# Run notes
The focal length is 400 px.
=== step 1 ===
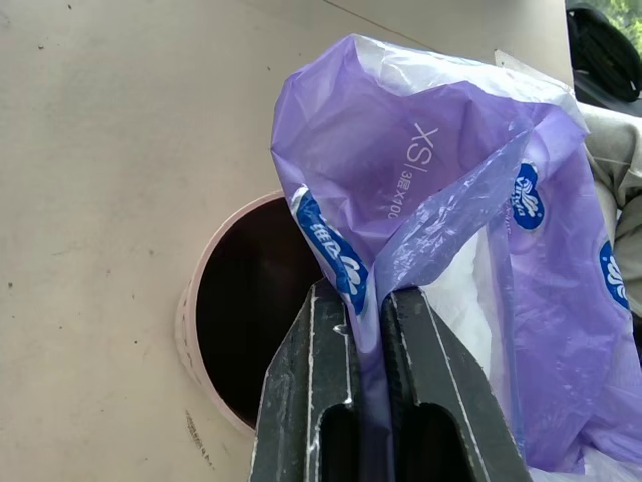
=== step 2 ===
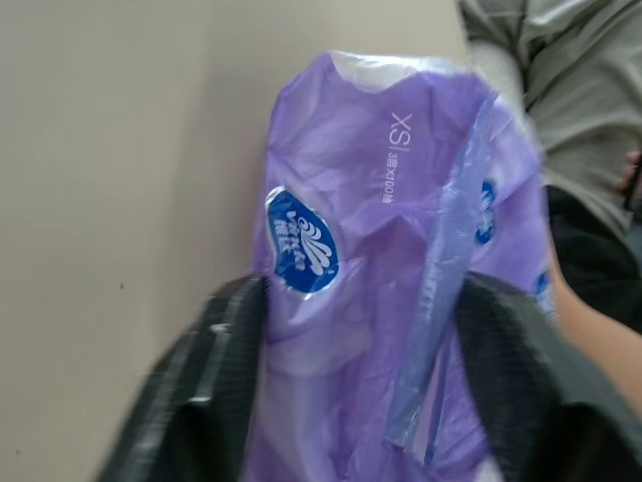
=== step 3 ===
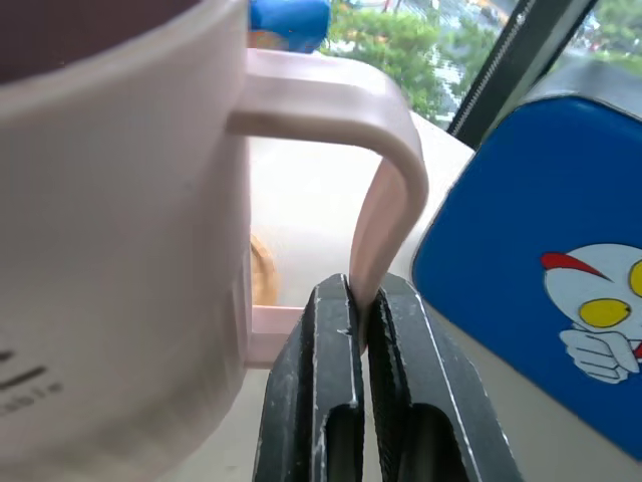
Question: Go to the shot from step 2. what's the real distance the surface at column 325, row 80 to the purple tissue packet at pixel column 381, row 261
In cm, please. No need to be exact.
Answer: The distance is about 5 cm.

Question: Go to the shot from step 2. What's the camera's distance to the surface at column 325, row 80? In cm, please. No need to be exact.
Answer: It's roughly 11 cm from the lens.

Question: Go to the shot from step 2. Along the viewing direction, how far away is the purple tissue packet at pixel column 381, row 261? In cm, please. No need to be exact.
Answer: About 11 cm.

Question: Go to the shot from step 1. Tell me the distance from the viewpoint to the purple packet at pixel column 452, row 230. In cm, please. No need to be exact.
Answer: About 9 cm from the camera.

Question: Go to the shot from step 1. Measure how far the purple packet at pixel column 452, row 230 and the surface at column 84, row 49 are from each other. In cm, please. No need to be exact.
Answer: Somewhere around 22 cm.

